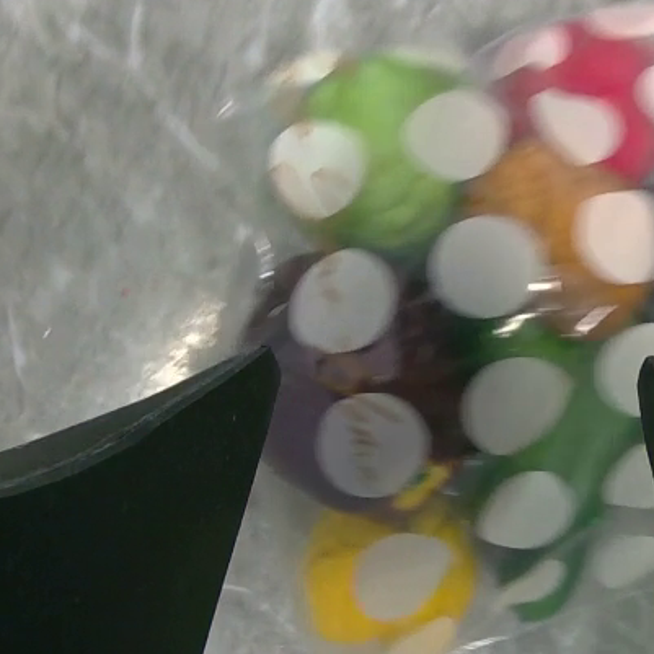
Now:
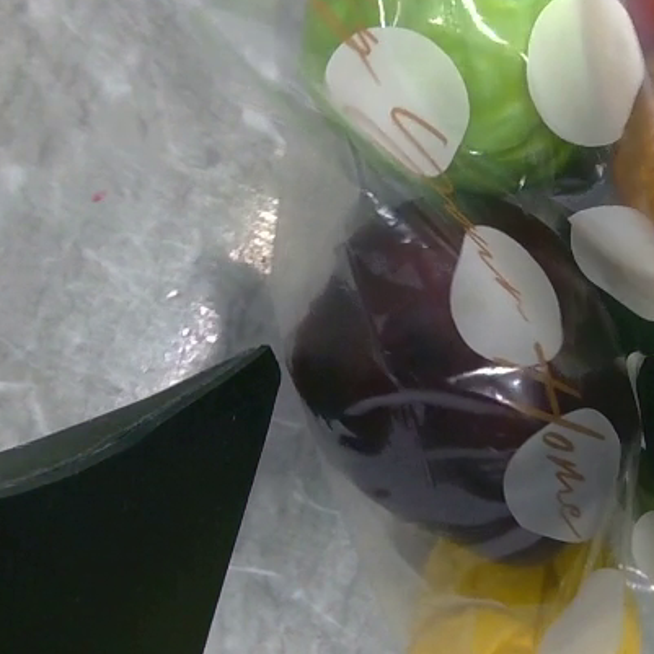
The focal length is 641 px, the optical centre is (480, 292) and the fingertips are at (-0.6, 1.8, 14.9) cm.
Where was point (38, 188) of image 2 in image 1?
[80, 286]
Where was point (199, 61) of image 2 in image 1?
[206, 194]
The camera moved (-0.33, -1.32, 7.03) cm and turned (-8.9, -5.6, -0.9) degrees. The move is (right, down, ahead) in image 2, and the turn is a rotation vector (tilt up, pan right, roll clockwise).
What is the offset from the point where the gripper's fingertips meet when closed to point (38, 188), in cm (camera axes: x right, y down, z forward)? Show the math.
Match in image 1: (80, 286)
Lens distortion: small
Corrected for the turn = (80, 286) rotated by (8.9, 5.6, 0.9) degrees = (158, 183)
Parallax in x = 158 − 38 = 120 px
Pixels from centre = 158 − 480 = -322 px
Depth = (focal length × move right − pixels from centre × move ahead) / parallax = (641 × (-0.33) − (-322) × 7.03) / 120 = (-211.53 − (-2263.66)) / 120 = 2052.13 / 120 = 17.1 cm
Right of the camera ≈ -12.0 cm
Down from the camera ≈ -2.8 cm
Offset = (right, down, depth) − fingertips = (-12.0, -2.8, 17.1) − (-0.6, 1.8, 14.9) = (-11.4, -4.6, 2.2) cm
Would the fingertips close on that exact spot? no
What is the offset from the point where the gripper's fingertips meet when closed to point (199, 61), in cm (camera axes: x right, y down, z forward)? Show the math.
Match in image 1: (206, 194)
Lens distortion: small
Corrected for the turn = (206, 194) rotated by (8.9, 5.6, 0.9) degrees = (271, 90)
Parallax in x = 271 − 199 = 72 px
Pixels from centre = 271 − 480 = -209 px
Depth = (focal length × move right − pixels from centre × move ahead) / parallax = (641 × (-0.33) − (-209) × 7.03) / 72 = (-211.53 − (-1469.27)) / 72 = 1257.74 / 72 = 17.5 cm
Right of the camera ≈ -7.8 cm
Down from the camera ≈ -6.4 cm
Offset = (right, down, depth) − fingertips = (-7.8, -6.4, 17.5) − (-0.6, 1.8, 14.9) = (-7.2, -8.2, 2.6) cm
Would the fingertips close on that exact spot? no
